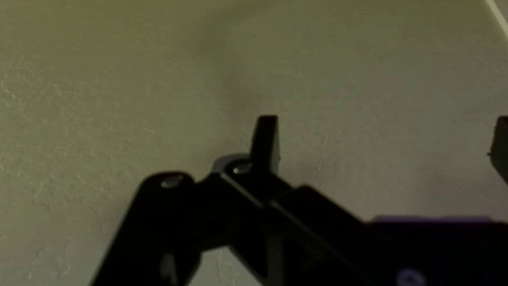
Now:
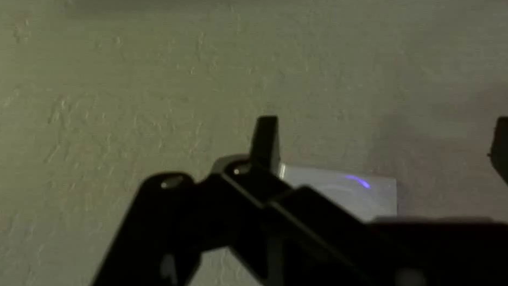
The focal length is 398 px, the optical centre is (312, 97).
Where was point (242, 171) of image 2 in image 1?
on the gripper
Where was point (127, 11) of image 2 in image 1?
hidden
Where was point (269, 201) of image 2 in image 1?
on the gripper
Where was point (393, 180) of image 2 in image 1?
out of view
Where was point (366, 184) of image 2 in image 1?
out of view
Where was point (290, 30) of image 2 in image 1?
hidden
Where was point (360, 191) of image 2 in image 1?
out of view
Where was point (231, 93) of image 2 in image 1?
out of view
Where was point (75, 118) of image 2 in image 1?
out of view
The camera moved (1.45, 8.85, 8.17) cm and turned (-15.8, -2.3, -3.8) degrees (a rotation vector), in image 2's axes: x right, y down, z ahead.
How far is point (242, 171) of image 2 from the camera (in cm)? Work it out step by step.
Match in image 1: it moves with the camera, so can't triangulate
Depth by eye ≈ 11.4 cm
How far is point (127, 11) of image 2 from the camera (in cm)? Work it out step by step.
Match in image 1: hidden, so can't triangulate
Depth by eye ≈ 34.6 cm
